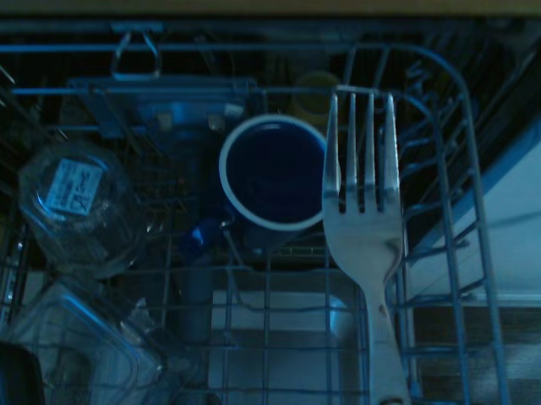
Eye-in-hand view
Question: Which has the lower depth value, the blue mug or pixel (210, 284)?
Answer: The blue mug, by the look of it.

